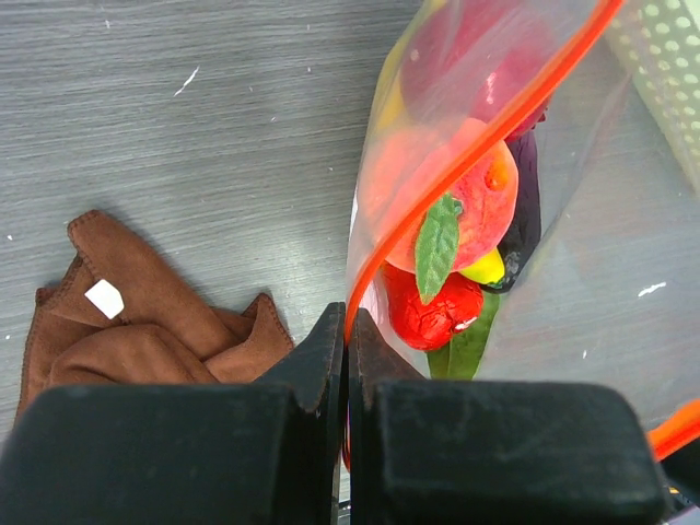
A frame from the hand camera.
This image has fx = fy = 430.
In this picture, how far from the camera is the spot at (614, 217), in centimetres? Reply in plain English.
Looking through the camera, the spot at (614, 217) is about 38.7 cm away.
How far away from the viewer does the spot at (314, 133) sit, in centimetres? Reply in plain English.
Measured from the camera, the spot at (314, 133) is 31.4 cm away.
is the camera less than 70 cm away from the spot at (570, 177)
Yes.
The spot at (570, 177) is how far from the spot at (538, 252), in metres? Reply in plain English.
The vector from the spot at (538, 252) to the spot at (570, 177) has a length of 0.069 m.
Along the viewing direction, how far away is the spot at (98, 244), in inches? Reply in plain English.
In this image, the depth of the spot at (98, 244) is roughly 11.1 in.
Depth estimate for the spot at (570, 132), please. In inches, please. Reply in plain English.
Seen from the camera, the spot at (570, 132) lies at a depth of 14.1 in.
